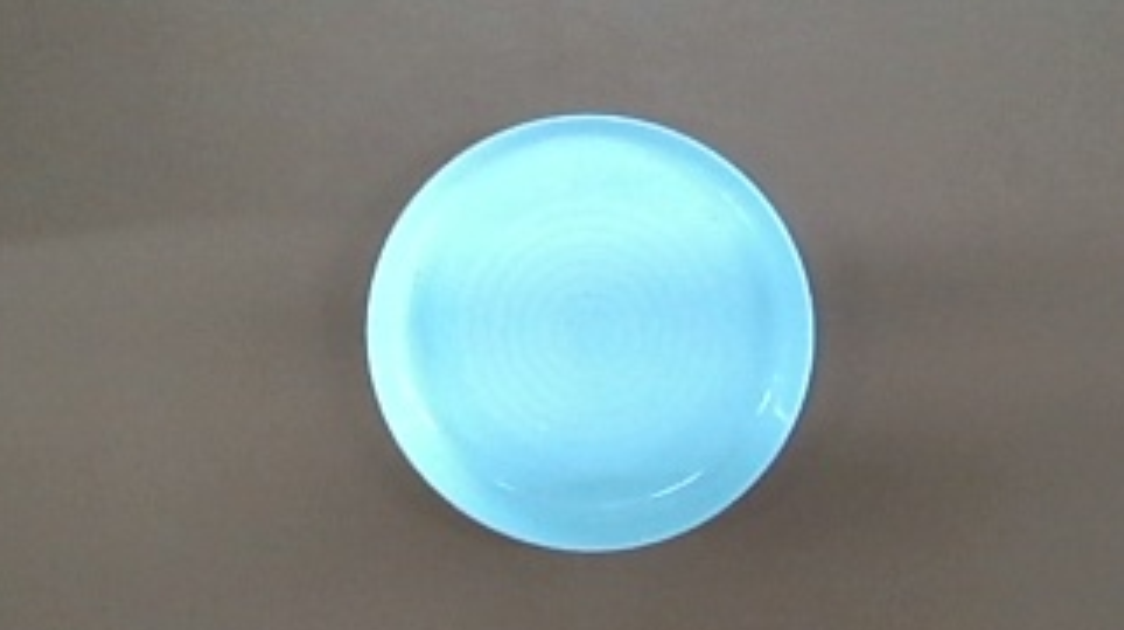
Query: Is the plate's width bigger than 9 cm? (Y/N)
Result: Y
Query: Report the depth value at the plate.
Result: ~57.5 cm
